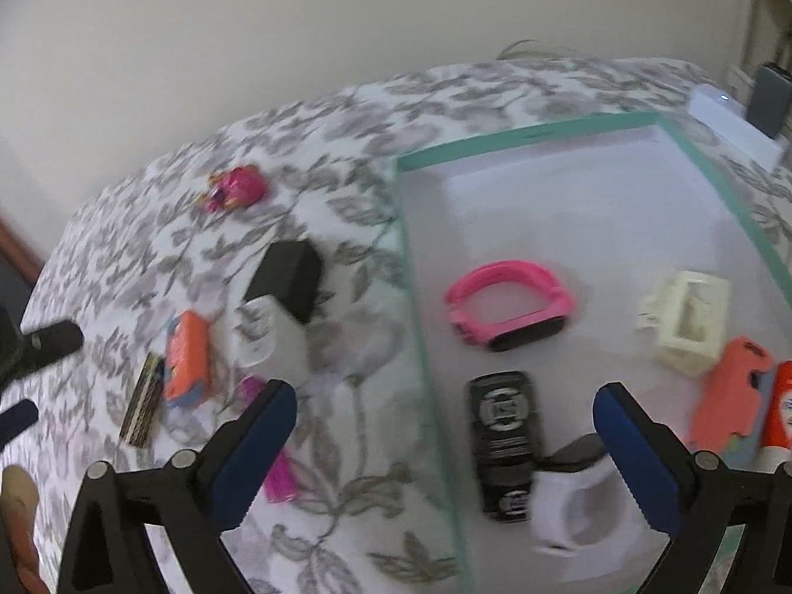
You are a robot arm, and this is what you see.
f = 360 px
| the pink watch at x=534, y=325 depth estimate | 17.9 cm |
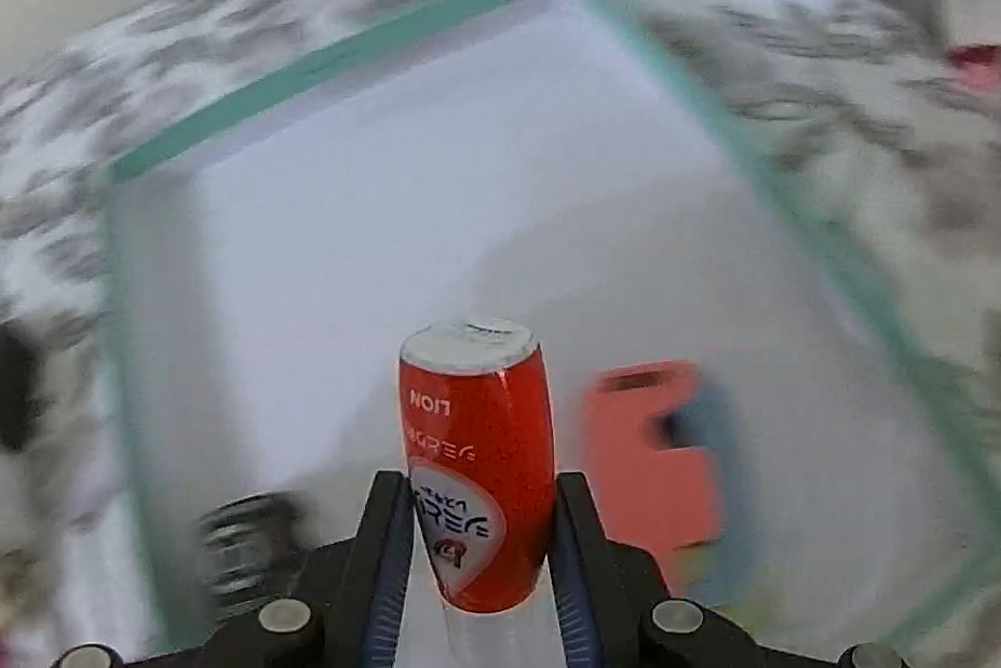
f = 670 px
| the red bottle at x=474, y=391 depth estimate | 10.0 cm |
